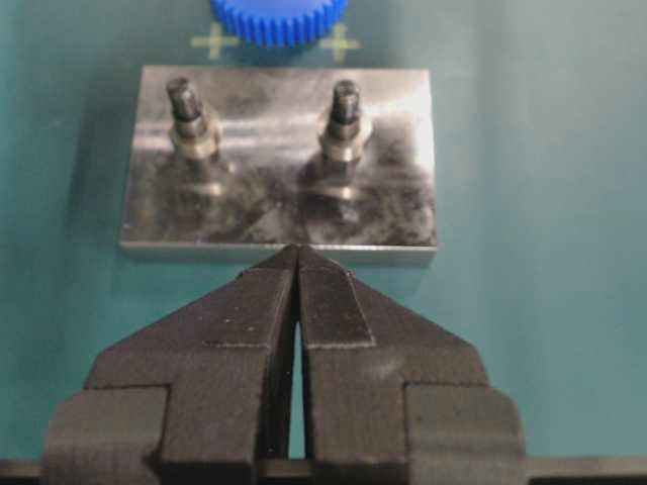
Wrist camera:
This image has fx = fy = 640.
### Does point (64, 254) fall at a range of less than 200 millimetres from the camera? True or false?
false

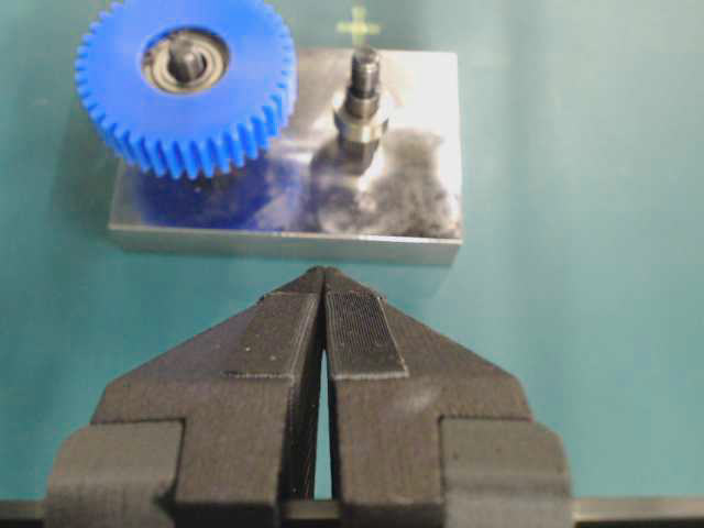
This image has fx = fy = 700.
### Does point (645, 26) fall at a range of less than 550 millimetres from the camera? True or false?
true

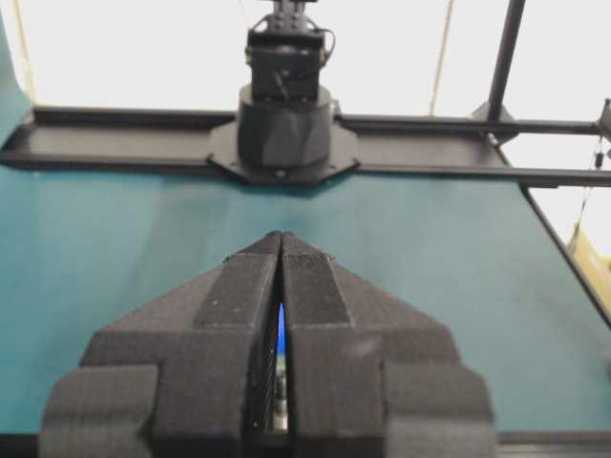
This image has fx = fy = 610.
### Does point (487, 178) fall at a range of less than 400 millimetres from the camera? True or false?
false

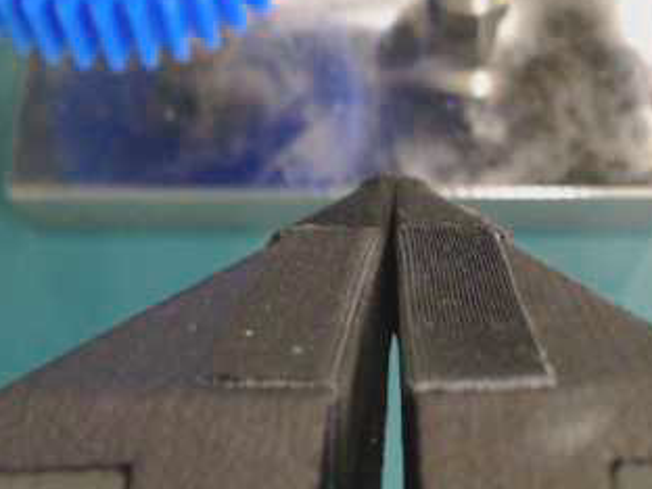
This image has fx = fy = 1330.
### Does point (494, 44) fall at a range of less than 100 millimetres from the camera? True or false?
false

